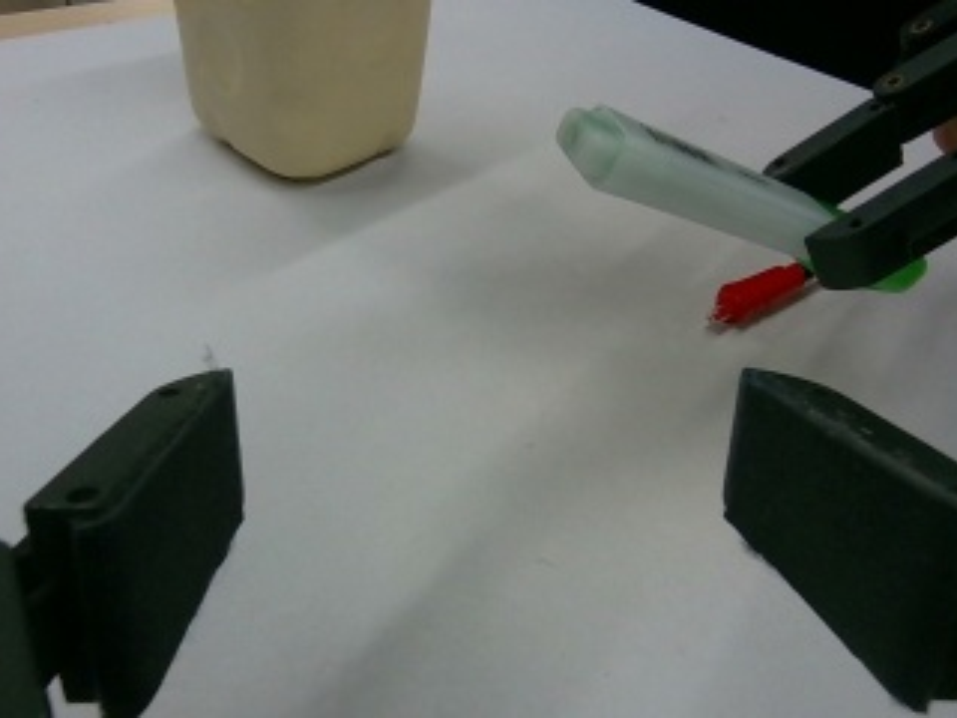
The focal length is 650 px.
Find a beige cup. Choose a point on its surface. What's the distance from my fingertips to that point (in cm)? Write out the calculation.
Where the fingertips would meet: at (488, 402), depth ~ 11.4 cm
Beige cup: at (303, 67), depth ~ 23.7 cm
Forward = object depth - fingertip depth = 23.7 - 11.4 = 12.3 cm
Right of the fingertips ~ -5.7 cm
Down from the fingertips ~ -11.4 cm
Distance = sqrt(forward**2 + right**2 + down**2) = sqrt(12.3**2 + (-5.7)**2 + (-11.4)**2) = 17.7 cm
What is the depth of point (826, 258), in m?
0.173
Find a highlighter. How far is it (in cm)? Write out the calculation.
Pixel: (638, 163)
Opposite edges: (679, 215), (707, 151)
Apparent span = sqrt((707 - 679)**2 + (215 - 151)**2) = 70 px
Physical span ~ 1.7 cm
Depth = focal length * physical span / apparent span = 650 * 1.7 / 70 = 15.8 cm
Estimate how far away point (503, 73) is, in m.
0.404
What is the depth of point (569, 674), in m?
0.148
